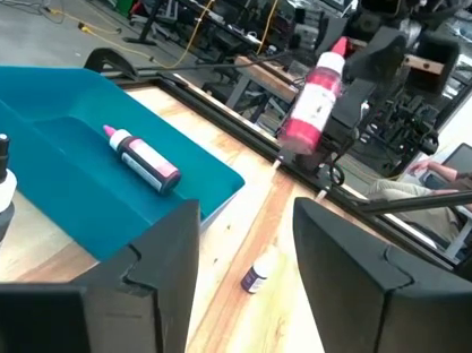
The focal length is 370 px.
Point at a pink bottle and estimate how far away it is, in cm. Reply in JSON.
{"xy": [142, 158], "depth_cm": 43.3}
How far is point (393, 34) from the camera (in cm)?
36.8
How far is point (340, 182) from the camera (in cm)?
77.0
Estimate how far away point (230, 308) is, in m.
0.34
